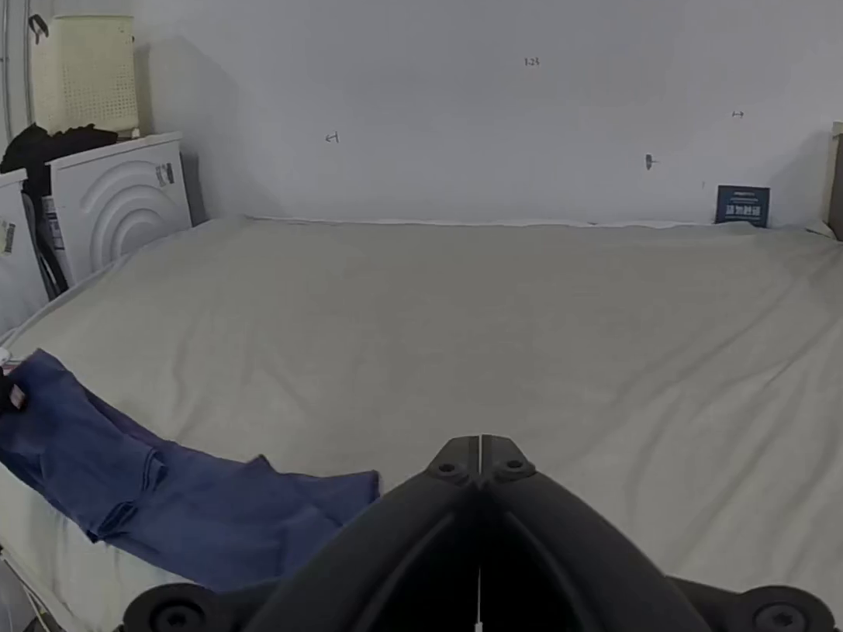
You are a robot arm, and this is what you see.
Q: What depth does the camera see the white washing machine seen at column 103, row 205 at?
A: 39.5 in
